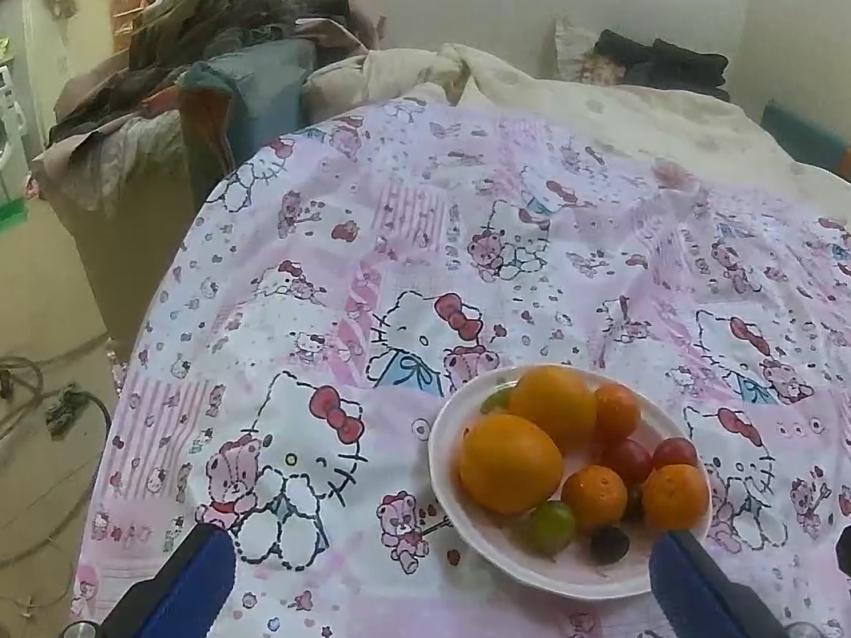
<question>Can you estimate how wide the green fruit at (546, 531) actually is (cm)?</question>
<answer>3.4 centimeters</answer>
<question>In this picture, how far from the camera is the green fruit at (546, 531) (cm)?</question>
<answer>27.7 centimeters</answer>
